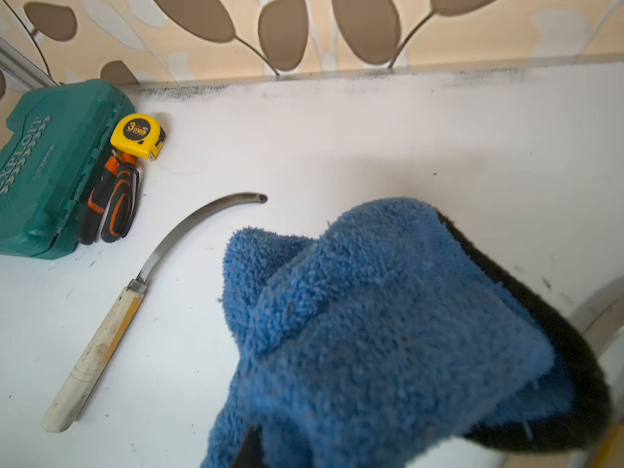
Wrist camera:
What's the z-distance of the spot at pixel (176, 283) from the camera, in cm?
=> roughly 28.6 cm
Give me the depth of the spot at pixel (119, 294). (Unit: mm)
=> roughly 297 mm
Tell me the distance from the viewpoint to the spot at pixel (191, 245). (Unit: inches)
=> roughly 11.8 in
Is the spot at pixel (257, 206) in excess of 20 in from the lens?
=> no
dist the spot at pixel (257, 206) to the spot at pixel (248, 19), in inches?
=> roughly 8.7 in
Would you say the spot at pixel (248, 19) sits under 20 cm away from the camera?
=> no
